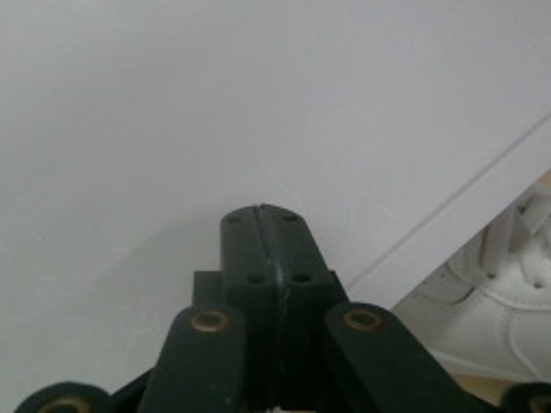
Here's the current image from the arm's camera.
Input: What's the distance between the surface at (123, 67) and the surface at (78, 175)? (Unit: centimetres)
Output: 3.9 cm
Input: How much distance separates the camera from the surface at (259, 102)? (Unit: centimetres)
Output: 13.8 cm
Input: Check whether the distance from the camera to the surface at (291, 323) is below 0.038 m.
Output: no
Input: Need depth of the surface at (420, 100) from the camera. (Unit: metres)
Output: 0.136 m
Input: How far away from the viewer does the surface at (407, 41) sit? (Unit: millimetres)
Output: 145 mm
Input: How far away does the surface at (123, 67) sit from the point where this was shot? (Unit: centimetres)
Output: 14.4 cm
